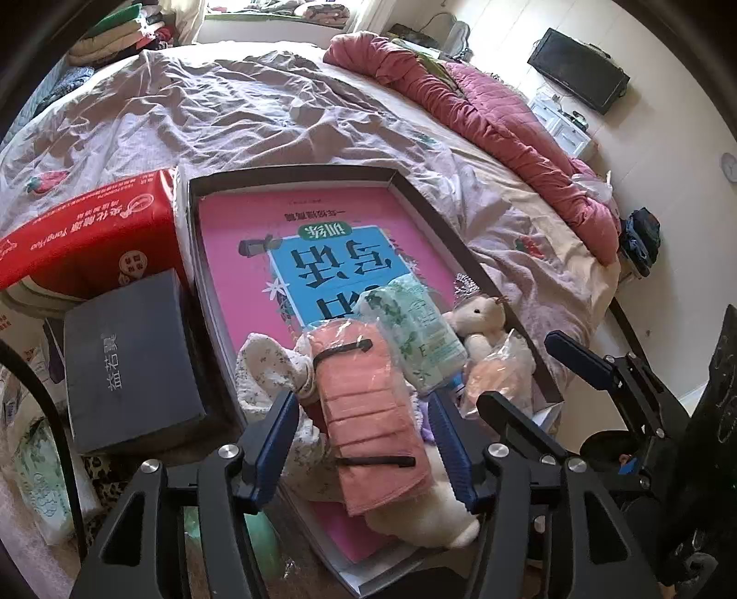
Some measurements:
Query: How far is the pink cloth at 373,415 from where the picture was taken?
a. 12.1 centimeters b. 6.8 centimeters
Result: a
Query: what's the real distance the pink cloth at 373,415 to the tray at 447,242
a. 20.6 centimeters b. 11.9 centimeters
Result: a
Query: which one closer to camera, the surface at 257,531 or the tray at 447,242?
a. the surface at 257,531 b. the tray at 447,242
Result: a
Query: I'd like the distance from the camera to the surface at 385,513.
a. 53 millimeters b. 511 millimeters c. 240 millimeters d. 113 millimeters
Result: d
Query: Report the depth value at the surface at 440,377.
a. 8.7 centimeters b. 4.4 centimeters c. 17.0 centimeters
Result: c
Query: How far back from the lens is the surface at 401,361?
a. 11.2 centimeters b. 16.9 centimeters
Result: b
